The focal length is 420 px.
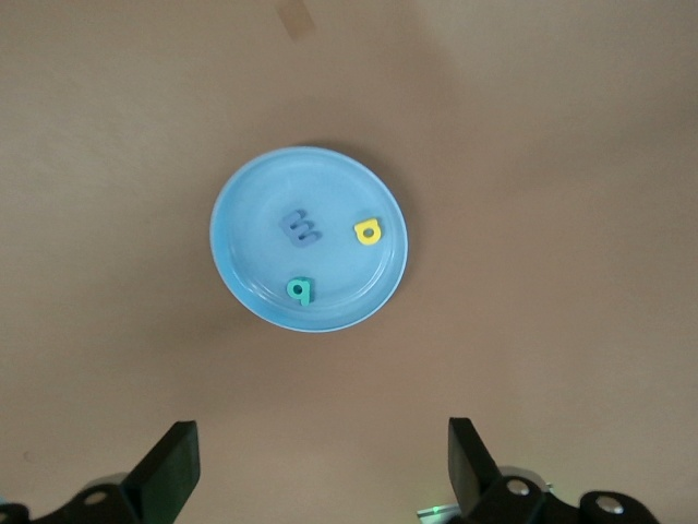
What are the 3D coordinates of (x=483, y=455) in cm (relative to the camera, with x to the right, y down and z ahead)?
(3.8, 5.4, 12.1)

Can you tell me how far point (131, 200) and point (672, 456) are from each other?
735 mm

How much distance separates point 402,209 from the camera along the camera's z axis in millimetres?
430

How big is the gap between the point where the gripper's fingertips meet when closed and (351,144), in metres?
0.302

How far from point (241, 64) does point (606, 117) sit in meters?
0.338

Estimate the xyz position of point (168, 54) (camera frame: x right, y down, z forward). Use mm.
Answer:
(-167, -193, 381)

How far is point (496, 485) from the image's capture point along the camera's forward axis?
0.352 feet

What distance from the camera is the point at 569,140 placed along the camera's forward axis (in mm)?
395

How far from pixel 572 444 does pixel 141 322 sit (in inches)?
22.39

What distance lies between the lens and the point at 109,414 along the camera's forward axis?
567mm

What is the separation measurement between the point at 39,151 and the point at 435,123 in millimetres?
395

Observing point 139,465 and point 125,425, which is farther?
point 125,425

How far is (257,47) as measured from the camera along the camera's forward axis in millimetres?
375

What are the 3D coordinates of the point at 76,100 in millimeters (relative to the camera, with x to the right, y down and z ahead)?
(-264, -159, 401)

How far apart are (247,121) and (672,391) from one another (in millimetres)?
578

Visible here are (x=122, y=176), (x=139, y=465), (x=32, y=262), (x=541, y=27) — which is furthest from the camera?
(x=32, y=262)

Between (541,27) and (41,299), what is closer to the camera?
(541,27)

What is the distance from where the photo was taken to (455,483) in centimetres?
14.2

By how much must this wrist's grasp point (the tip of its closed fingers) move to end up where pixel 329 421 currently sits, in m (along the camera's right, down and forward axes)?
(-0.019, 0.141, 0.389)

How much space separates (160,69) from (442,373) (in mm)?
441

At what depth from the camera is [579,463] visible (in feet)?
1.851

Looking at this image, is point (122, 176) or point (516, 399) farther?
point (516, 399)

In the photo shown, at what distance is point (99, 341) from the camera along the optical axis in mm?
518

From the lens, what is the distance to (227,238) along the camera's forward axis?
43.8cm

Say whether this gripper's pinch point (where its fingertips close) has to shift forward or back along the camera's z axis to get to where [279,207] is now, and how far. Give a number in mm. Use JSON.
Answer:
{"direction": "forward", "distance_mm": 267}

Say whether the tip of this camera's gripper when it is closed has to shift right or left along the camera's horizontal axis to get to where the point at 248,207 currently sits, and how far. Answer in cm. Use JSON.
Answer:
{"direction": "left", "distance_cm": 9.6}

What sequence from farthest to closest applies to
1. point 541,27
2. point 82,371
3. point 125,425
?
point 125,425 → point 82,371 → point 541,27
